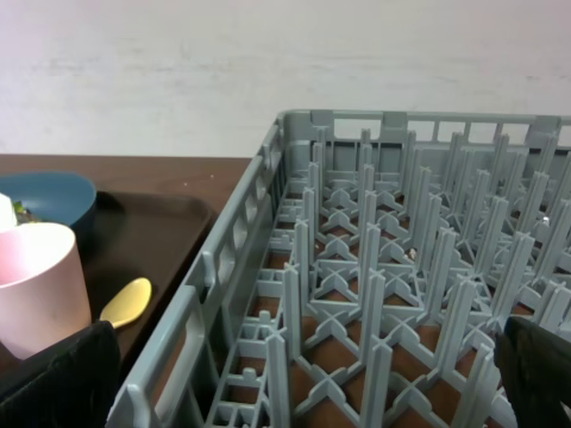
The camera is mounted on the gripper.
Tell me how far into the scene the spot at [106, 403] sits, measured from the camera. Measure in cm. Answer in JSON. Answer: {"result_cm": 9.1}
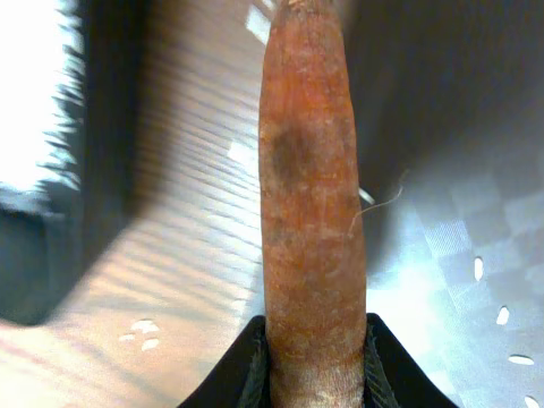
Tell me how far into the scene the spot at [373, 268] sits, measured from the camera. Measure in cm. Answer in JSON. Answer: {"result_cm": 12.3}
